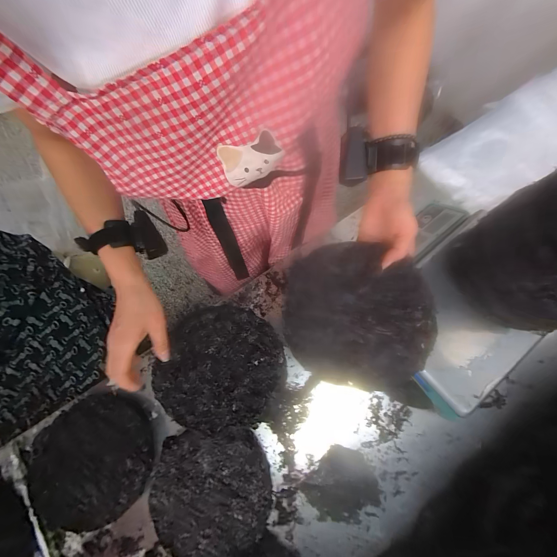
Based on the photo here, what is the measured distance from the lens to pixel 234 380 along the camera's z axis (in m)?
0.427

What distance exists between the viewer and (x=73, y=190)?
310mm

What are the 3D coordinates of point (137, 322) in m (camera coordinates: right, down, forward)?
(-0.178, 0.056, 0.325)

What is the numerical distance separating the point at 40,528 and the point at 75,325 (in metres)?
0.380

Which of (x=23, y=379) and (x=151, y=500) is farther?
(x=23, y=379)

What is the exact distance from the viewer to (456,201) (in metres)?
0.631

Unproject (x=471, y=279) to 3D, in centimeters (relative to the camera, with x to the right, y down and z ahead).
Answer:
(32.2, 0.1, 43.0)

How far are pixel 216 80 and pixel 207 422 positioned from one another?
0.435 metres

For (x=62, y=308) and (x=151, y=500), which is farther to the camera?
(x=62, y=308)

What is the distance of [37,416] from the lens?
1.972 ft

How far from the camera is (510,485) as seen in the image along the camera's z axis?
428 millimetres

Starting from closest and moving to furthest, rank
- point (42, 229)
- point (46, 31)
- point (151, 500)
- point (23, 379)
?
point (46, 31)
point (151, 500)
point (23, 379)
point (42, 229)

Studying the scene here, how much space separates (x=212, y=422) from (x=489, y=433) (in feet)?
1.713

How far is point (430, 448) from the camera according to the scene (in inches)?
19.58

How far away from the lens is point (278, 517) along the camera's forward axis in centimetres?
47.1

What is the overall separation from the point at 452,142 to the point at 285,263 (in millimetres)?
554

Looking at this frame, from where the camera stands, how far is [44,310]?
600 mm

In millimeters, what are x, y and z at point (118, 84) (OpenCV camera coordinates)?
(-110, -133, 177)

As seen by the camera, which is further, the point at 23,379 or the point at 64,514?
the point at 23,379

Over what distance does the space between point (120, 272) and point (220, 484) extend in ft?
1.304

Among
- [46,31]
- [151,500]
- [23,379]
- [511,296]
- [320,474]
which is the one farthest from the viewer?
[23,379]

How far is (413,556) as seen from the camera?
0.436 m

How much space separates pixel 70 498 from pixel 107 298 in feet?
1.763
